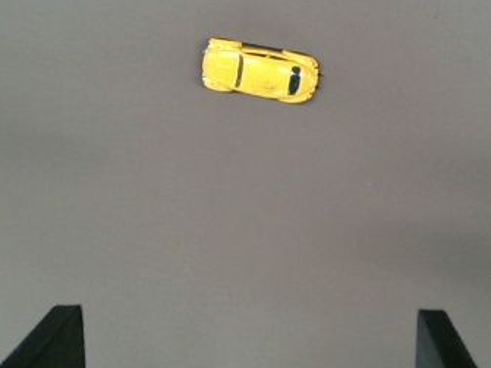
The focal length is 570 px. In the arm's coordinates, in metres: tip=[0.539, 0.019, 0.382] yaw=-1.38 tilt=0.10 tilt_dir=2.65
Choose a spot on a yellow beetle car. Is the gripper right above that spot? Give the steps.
Yellow beetle car: pixel (245, 68)
Where the gripper would land: (301, 103)
Error right in the picture ≈ -0.048 m
Error up in the picture ≈ 0.035 m
Picture right, in the arm's axes = (cos(yaw), sin(yaw)) = (cos(-1.38), sin(-1.38)) = (0.190, -0.982)
Picture up, in the arm's axes = (-sin(yaw), cos(yaw)) = (0.982, 0.190)
Move = error right · picture right + error up · picture up = -0.048 · (0.190, -0.982) + 0.035 · (0.982, 0.190) = (0.025, 0.054) m
Goal = tip + move = (0.539, 0.019) + (0.025, 0.054) = (0.564, 0.073) m
Length of the move = √(0.025² + 0.054²) = 0.060 m
Lined up (within 0.02 m)? 0.060 ≥ 0.02, so no
